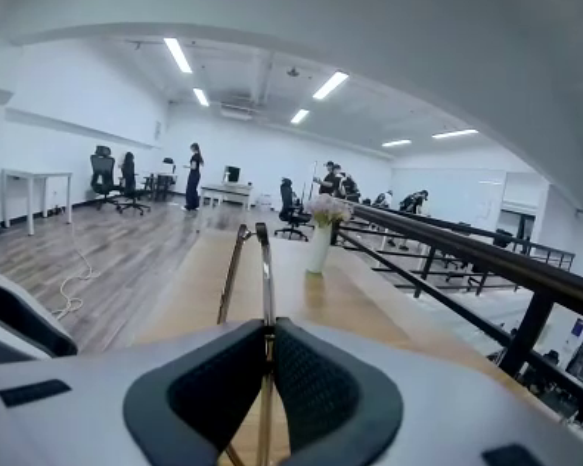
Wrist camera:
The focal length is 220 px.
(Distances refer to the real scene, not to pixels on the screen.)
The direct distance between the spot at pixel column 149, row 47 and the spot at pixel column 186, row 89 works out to 1.9 m.
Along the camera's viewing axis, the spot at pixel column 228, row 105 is 4.7 m out.
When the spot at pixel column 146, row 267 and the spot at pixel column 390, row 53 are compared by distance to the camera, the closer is the spot at pixel column 390, row 53.
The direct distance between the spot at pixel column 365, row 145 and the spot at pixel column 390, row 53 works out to 3.9 m.
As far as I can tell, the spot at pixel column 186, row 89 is 4.5 m from the camera.
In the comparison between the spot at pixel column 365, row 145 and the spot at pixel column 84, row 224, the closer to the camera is the spot at pixel column 84, row 224.
